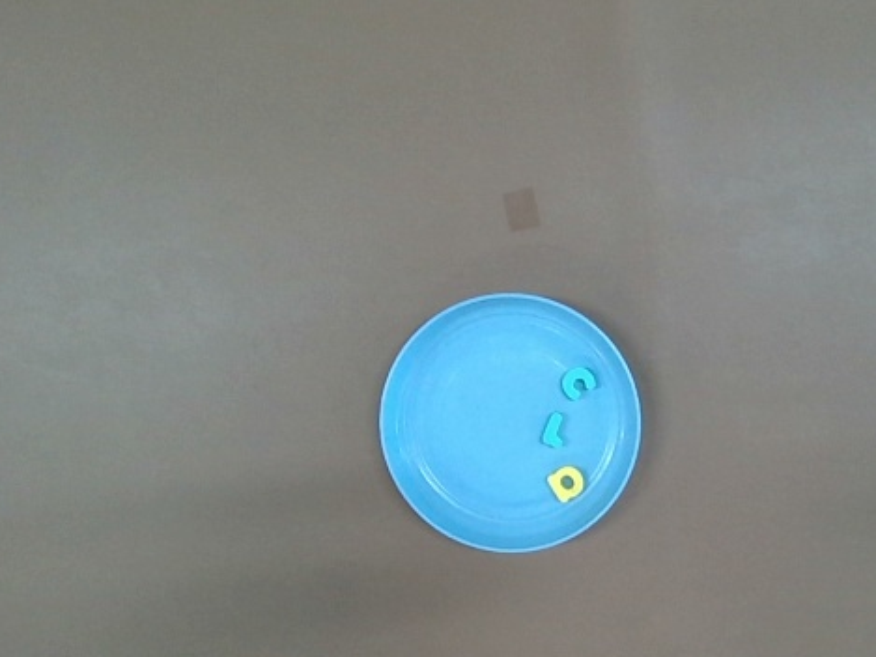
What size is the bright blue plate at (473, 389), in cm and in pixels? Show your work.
Physical span ≈ 19.7 cm
Edges: (380, 422), (639, 422)
Apparent span = 639 - 380 = 259 px
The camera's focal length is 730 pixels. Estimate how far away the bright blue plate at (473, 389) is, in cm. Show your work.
Depth = focal length × physical span / apparent span = 730 × 19.7 / 259 = 55.5 cm
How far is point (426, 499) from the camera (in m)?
0.56
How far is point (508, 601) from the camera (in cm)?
58.5
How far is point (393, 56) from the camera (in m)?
0.54
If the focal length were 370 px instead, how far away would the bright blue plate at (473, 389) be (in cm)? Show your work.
Depth = focal length × physical span / apparent span = 370 × 19.7 / 259 = 28.1 cm
